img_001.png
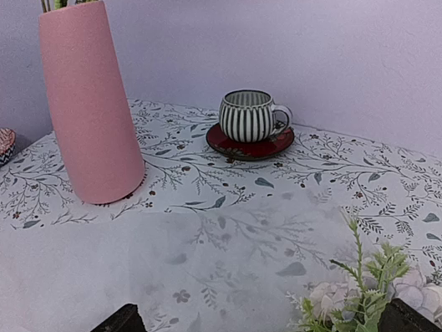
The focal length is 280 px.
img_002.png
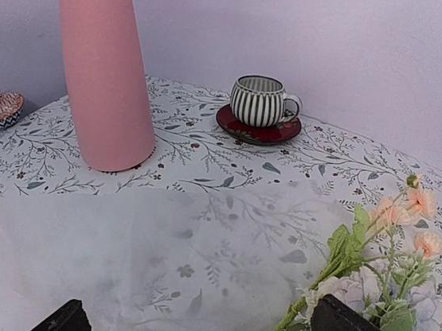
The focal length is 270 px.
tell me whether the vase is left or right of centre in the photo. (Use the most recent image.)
Left
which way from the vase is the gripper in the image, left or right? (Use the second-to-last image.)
Right
